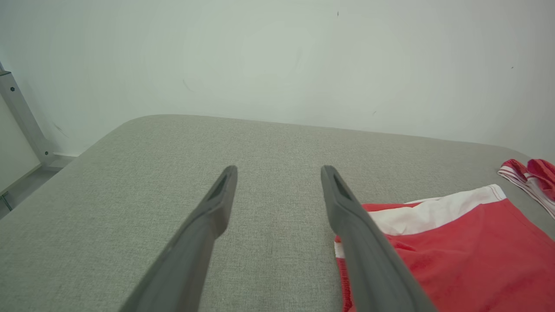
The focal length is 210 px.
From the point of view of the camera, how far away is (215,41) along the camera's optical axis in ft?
1.78

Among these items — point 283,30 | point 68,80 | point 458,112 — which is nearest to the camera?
point 283,30

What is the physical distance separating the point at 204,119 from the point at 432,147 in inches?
20.02

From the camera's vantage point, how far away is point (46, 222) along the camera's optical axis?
0.726 feet

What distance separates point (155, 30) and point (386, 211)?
64.3 centimetres

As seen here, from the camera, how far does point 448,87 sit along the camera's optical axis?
60.5 cm

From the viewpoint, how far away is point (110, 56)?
55.7 cm

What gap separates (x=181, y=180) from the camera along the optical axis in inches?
11.18

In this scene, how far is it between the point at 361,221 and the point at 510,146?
3.390 ft

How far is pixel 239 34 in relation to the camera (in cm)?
53.3

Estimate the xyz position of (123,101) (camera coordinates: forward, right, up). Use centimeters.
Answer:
(62.3, -45.9, 14.7)

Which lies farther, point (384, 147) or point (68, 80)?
point (68, 80)

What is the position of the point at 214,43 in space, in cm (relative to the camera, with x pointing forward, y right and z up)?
(54.3, -16.0, 27.8)

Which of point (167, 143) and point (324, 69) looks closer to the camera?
point (167, 143)

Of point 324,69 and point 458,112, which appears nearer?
point 324,69

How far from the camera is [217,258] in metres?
0.20

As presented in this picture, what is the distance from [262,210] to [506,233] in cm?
31.3

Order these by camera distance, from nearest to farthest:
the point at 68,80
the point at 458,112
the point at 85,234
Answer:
the point at 85,234 → the point at 68,80 → the point at 458,112

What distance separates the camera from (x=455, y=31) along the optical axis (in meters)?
0.53

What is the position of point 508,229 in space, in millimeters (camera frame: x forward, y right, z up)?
(258, 305, -104)

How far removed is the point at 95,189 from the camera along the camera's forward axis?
0.872ft

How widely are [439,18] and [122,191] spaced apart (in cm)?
76.6

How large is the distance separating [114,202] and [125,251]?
0.252ft
